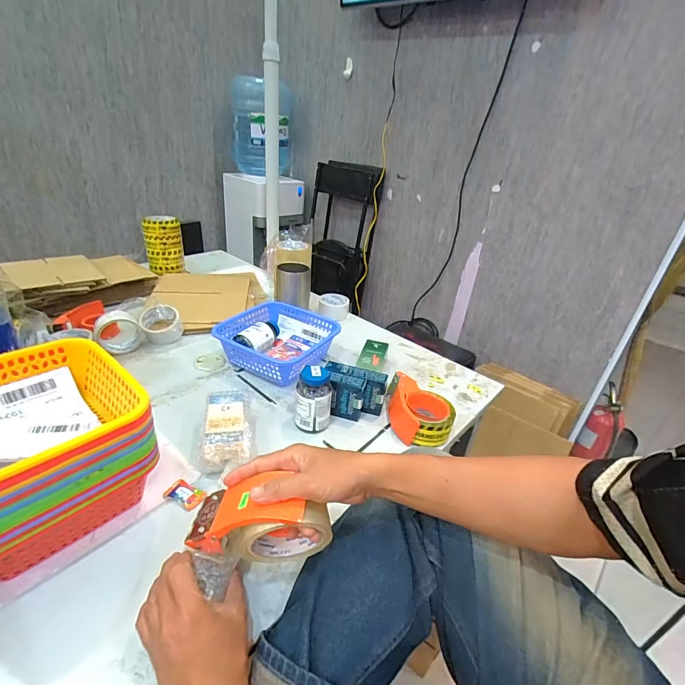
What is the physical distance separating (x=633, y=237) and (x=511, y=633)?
1.22 m

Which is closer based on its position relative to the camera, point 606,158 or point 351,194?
point 606,158

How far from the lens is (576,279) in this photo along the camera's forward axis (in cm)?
129.2

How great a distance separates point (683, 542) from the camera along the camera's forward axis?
0.29 m

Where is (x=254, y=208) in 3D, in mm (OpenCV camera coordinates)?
(-437, -661, 1860)

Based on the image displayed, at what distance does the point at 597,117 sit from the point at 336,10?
1040mm

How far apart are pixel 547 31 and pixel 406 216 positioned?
2.373ft

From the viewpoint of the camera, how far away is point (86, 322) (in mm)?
889

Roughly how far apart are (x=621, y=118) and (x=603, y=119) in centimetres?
4.9

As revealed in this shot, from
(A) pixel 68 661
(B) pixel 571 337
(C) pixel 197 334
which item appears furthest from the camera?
(B) pixel 571 337

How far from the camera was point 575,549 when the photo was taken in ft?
1.22

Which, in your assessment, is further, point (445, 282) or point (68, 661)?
point (445, 282)

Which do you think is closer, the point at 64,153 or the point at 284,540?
the point at 284,540

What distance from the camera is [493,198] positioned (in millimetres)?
1393

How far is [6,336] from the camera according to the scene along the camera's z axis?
530 millimetres

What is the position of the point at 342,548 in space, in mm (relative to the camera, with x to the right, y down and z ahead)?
(0, 236, 432)

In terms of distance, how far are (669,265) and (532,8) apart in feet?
3.00

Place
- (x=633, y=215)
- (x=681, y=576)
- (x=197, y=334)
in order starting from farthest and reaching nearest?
(x=633, y=215), (x=197, y=334), (x=681, y=576)

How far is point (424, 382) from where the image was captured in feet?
2.79

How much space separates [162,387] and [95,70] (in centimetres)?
143.4

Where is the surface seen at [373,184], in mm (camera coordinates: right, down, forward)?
(135, -679, 1615)

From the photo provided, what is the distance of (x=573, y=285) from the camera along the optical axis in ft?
4.28

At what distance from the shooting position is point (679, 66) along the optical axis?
1.02 m
